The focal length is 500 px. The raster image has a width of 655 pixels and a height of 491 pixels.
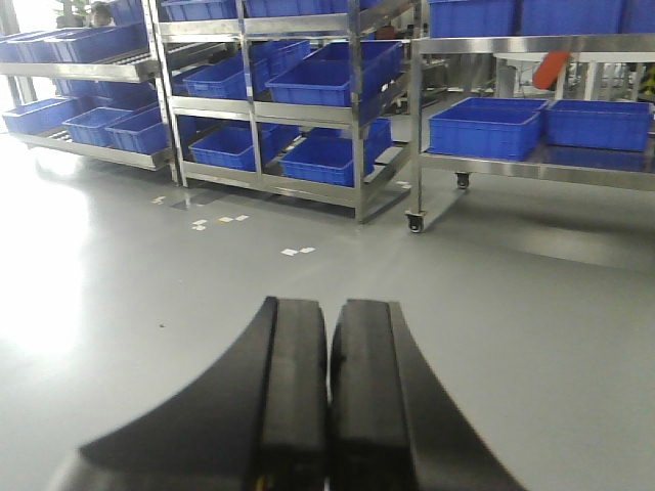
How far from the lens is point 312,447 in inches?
2.97

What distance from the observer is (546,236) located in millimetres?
2223

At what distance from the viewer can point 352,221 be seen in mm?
2485

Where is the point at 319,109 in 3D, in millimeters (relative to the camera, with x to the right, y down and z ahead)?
(11, -527, 2363)

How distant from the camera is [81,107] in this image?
3956mm

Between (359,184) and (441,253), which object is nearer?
(441,253)

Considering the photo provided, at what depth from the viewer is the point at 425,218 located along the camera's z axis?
2.497m

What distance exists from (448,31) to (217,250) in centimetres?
133.6

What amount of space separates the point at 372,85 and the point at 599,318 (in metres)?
1.400

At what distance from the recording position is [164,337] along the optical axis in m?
1.657

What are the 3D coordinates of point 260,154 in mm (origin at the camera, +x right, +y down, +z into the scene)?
(-302, -357, 2671)

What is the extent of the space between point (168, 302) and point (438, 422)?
1.891m

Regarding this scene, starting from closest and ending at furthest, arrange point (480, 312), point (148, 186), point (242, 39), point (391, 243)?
point (480, 312) → point (391, 243) → point (242, 39) → point (148, 186)

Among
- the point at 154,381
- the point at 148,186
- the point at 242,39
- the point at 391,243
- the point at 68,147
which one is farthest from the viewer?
the point at 68,147

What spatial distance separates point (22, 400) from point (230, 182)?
163.5 cm

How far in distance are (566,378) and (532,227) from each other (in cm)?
106.3

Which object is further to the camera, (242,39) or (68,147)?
(68,147)

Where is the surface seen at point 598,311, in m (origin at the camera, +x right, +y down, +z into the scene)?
(0.928, 0.296, 1.681)

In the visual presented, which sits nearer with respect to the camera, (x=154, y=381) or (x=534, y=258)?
(x=154, y=381)

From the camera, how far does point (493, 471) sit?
0.226 feet

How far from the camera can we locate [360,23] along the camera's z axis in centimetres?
218.8

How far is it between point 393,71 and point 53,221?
1.962 meters

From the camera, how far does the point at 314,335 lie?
10.3 centimetres
